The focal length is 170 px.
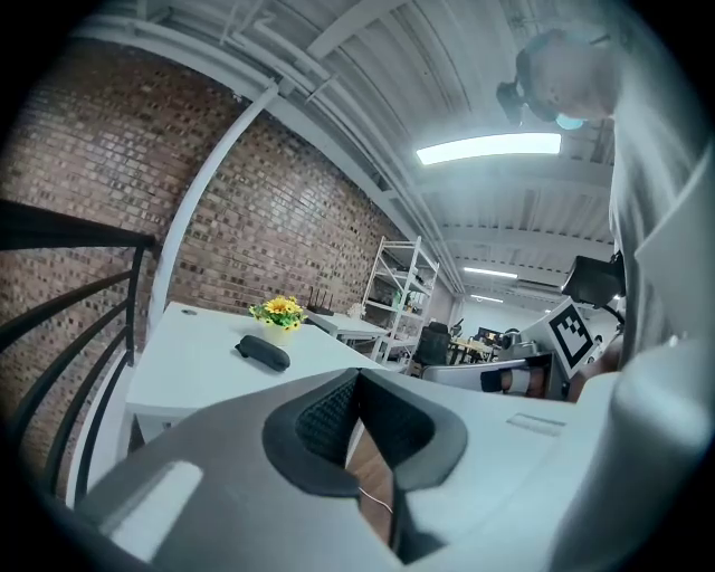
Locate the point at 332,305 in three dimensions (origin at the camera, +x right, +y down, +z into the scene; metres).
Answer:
(-0.298, 0.250, 1.997)

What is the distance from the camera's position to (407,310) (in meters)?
2.293

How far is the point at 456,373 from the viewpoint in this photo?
0.428 feet

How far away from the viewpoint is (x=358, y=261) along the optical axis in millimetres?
2189

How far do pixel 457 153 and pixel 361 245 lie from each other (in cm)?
146.8

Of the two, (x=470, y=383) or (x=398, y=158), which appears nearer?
(x=470, y=383)

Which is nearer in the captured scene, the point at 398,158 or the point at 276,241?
the point at 276,241

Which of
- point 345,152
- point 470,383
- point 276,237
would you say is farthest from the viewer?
point 345,152

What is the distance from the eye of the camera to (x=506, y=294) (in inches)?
155.35

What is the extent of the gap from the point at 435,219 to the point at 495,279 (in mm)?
2649

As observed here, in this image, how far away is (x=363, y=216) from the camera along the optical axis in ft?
6.957

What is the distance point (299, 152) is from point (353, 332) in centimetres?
181.1

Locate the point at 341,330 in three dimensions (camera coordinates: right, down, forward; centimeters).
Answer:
(-12.9, 36.8, 133.5)

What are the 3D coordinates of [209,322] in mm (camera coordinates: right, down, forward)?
(-558, 142, 510)

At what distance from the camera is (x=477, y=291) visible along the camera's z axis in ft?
14.952

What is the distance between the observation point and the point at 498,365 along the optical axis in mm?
113

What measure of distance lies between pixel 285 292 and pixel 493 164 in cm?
244.7

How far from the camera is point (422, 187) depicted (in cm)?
182.5

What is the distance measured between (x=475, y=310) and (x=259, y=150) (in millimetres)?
5865

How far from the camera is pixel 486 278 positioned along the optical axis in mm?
4037

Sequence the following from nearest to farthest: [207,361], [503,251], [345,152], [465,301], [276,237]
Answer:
1. [207,361]
2. [276,237]
3. [345,152]
4. [503,251]
5. [465,301]

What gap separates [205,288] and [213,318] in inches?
30.04

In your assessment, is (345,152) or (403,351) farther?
(403,351)
